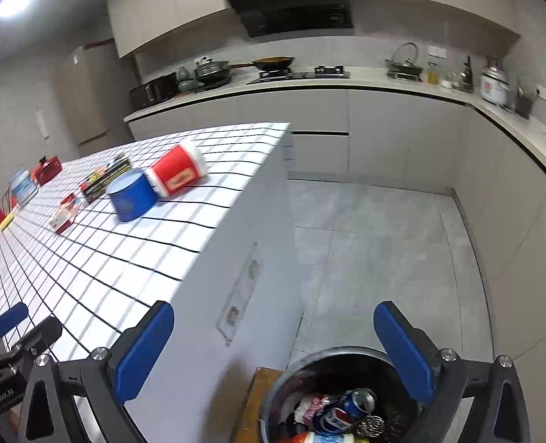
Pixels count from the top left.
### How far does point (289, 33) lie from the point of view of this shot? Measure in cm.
152.1

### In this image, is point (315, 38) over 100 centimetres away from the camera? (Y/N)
Y

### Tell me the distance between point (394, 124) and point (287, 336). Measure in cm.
139.1

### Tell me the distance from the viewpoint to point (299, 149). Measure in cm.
169.1

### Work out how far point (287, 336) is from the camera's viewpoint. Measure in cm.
79.7

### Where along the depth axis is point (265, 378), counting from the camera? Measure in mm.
485

